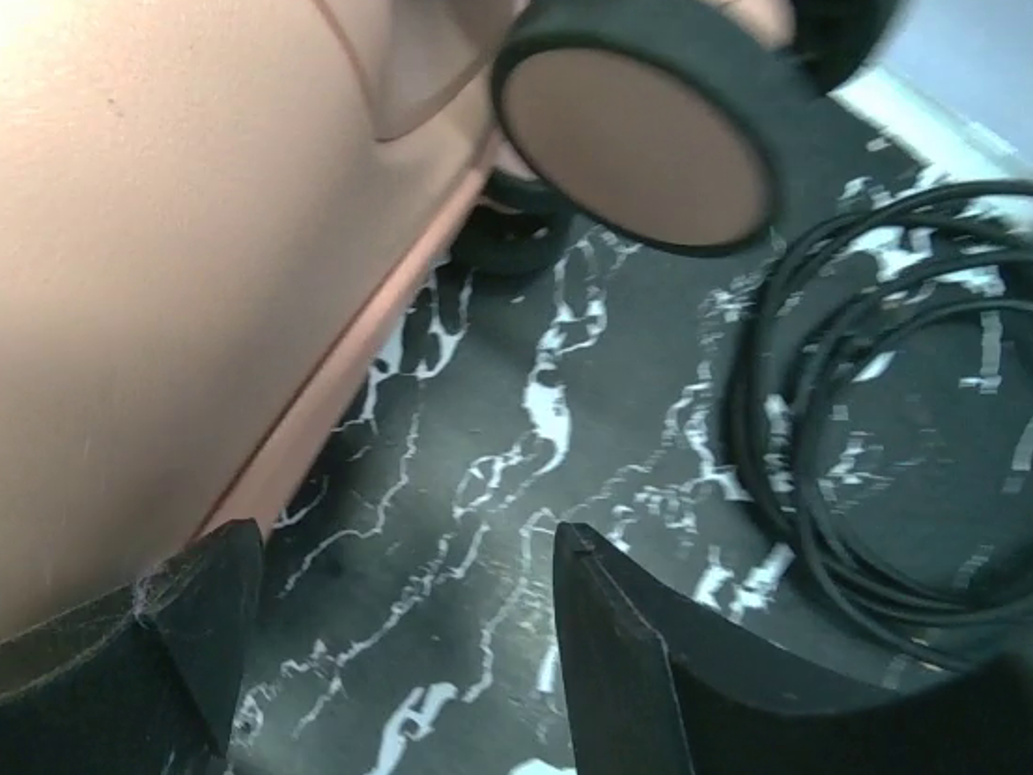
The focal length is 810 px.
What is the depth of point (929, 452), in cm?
30.6
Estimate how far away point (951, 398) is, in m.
0.31
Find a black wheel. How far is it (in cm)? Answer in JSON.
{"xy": [649, 103], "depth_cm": 11.9}
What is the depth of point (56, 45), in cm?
9.0
